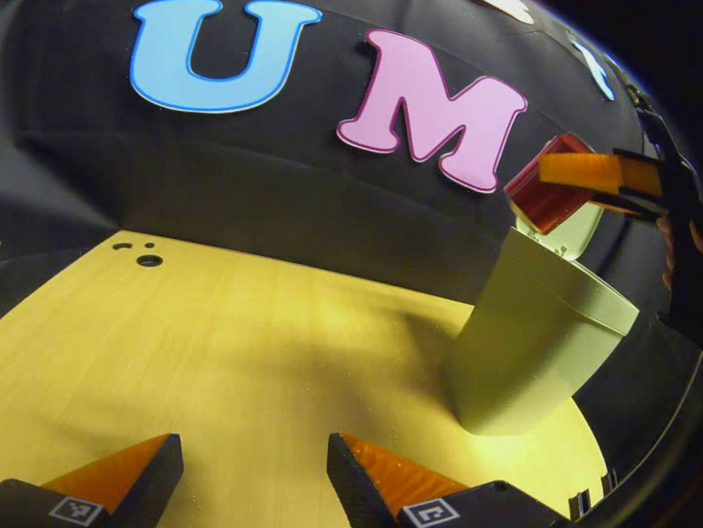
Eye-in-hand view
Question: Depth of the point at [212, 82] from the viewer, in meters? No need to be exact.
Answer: about 0.44 meters

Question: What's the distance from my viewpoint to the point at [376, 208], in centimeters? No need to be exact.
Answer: about 63 centimeters

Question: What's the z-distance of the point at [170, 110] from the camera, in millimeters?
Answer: about 448 millimeters

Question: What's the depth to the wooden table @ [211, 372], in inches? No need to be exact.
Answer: about 13 inches

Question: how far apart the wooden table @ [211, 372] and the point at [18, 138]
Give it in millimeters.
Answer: about 709 millimeters

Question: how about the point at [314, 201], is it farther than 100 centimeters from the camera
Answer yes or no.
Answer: no

